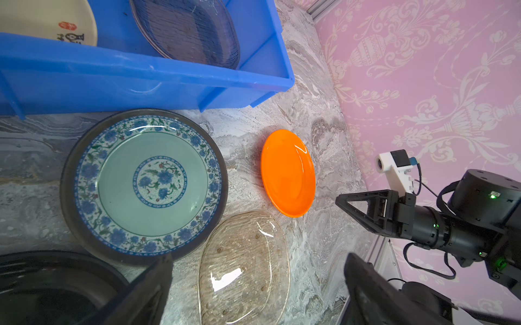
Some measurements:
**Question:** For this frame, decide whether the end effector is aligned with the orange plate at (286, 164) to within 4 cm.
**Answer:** No.

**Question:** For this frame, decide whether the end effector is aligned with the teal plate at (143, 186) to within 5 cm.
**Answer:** No.

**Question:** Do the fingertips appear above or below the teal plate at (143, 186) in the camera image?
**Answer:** Below.

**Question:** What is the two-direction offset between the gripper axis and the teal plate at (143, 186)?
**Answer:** 12 cm left, then 2 cm down.

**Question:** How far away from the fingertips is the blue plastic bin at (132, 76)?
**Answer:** About 14 cm.

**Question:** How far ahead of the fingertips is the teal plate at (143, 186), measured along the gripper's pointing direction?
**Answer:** About 9 cm.

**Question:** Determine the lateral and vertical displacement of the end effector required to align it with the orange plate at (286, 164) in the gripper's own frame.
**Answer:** 5 cm right, then 8 cm down.

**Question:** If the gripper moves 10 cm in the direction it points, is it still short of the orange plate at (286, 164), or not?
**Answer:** Yes.

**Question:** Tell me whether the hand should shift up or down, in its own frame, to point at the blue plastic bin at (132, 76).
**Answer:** Up.

